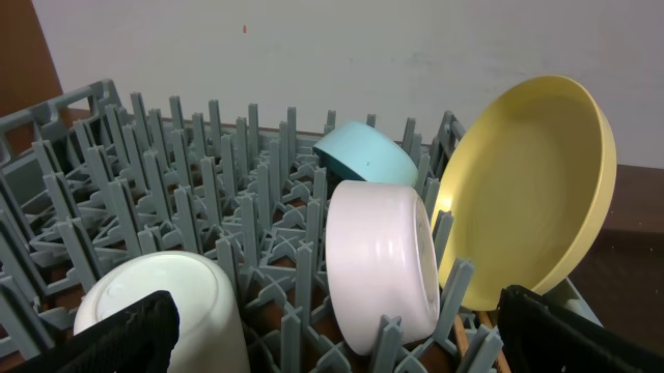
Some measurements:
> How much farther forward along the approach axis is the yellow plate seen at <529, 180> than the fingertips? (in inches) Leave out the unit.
6.5
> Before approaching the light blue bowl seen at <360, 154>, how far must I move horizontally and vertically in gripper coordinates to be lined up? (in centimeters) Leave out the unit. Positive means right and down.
(2.4, 3.7)
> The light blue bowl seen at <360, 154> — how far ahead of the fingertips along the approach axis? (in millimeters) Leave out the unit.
218
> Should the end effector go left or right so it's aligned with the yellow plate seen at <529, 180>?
right
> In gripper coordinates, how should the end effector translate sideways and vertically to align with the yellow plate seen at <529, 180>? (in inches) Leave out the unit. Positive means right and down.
(5.9, 1.5)
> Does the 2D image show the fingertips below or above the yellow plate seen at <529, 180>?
below
